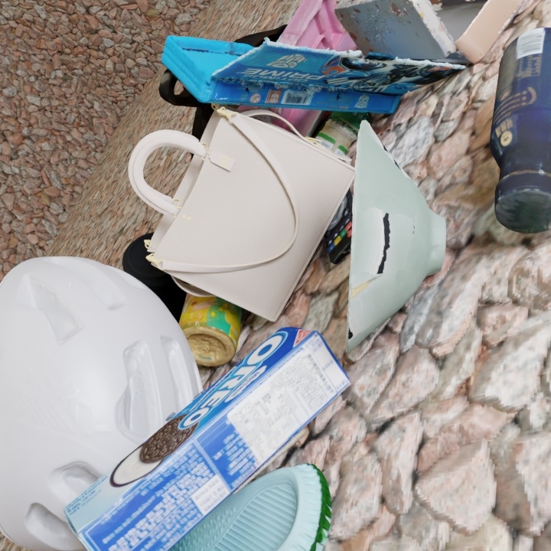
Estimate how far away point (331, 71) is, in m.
0.640
